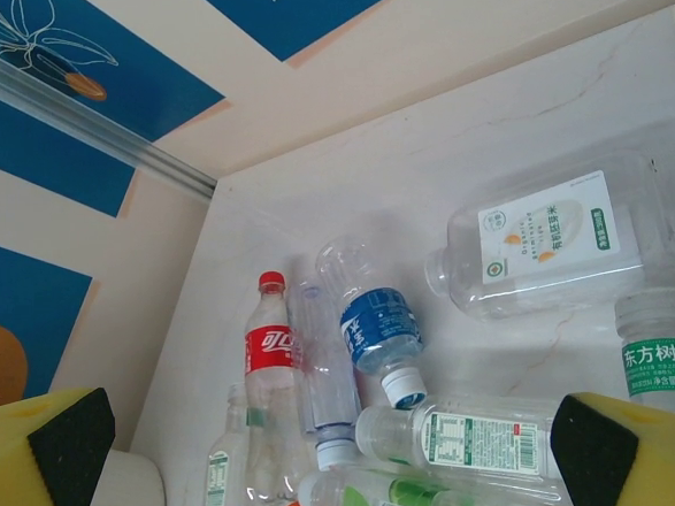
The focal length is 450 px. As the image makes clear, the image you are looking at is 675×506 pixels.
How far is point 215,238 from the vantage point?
0.754 m

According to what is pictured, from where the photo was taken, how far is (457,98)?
1.564 ft

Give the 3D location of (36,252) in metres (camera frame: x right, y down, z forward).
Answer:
(-0.460, -0.001, 0.671)

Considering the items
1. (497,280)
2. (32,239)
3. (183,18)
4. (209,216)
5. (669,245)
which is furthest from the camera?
(209,216)

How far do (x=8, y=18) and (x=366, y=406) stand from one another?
0.624 meters

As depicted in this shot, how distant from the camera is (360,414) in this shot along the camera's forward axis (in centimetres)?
36.2

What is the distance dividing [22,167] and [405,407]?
667 mm

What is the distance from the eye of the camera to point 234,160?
770 millimetres

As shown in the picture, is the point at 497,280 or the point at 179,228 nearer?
the point at 497,280

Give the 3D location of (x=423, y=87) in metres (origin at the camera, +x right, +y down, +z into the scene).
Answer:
(0.096, -0.185, 0.506)

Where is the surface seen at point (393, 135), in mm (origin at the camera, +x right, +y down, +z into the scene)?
(65, -137, 527)

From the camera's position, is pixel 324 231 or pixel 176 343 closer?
pixel 324 231

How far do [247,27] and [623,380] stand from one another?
18.23 inches

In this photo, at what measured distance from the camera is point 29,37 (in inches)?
22.39

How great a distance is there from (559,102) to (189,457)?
1.880ft

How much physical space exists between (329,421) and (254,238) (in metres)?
0.345

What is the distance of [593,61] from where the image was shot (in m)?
0.380

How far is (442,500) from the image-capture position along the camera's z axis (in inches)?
10.97

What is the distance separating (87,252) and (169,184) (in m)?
0.193

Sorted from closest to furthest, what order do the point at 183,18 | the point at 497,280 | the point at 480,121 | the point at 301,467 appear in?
the point at 497,280 < the point at 301,467 < the point at 480,121 < the point at 183,18

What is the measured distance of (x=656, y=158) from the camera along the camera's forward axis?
0.319 metres

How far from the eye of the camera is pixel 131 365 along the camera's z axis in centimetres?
75.2

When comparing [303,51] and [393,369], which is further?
[303,51]
